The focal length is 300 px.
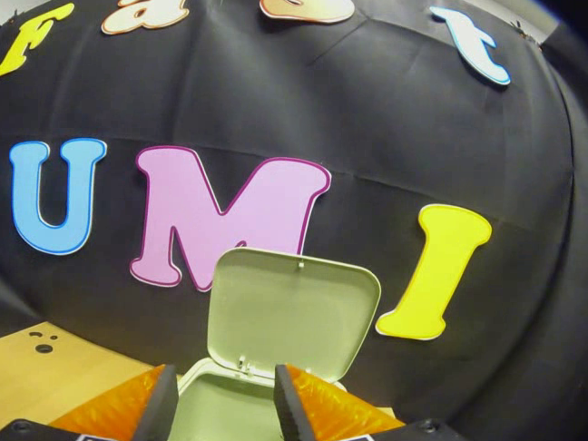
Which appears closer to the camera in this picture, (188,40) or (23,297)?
(188,40)

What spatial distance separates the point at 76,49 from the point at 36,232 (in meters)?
0.517

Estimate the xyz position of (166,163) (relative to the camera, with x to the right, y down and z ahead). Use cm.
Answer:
(-21.6, -11.7, 46.9)

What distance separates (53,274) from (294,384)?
27.74 inches

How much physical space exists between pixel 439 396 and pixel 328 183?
62.7 cm

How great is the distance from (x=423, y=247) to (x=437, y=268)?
0.052 metres

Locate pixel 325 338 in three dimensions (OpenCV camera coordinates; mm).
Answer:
(42, 151, 314)

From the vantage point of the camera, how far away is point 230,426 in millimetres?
346

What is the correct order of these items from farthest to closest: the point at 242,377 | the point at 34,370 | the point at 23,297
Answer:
1. the point at 23,297
2. the point at 34,370
3. the point at 242,377

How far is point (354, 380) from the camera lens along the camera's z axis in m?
0.542

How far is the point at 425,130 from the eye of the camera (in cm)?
45.3

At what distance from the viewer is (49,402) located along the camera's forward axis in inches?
12.62

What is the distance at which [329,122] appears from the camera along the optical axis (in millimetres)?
462

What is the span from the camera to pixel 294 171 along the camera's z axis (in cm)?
46.7

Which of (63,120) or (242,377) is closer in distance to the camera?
(242,377)

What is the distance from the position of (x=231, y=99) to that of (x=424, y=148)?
340 millimetres

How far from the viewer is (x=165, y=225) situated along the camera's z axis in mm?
483

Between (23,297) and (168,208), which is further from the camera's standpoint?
(23,297)

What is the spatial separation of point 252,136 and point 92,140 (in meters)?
0.323

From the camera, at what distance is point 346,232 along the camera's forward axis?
47.6 centimetres

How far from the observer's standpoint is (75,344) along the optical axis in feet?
1.915

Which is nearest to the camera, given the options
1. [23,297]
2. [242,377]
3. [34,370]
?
[242,377]

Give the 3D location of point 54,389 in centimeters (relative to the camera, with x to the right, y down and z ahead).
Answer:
(-49.8, 41.8, 36.8)
